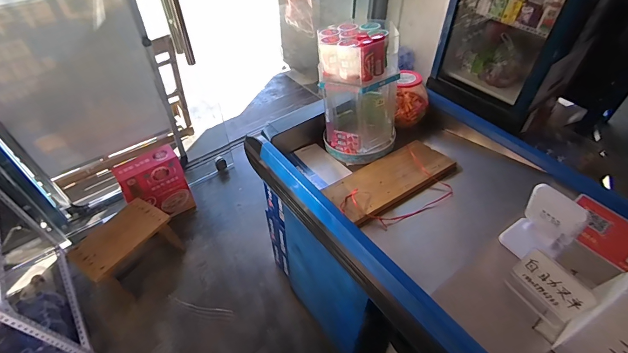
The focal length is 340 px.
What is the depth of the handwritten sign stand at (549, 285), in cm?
58.9
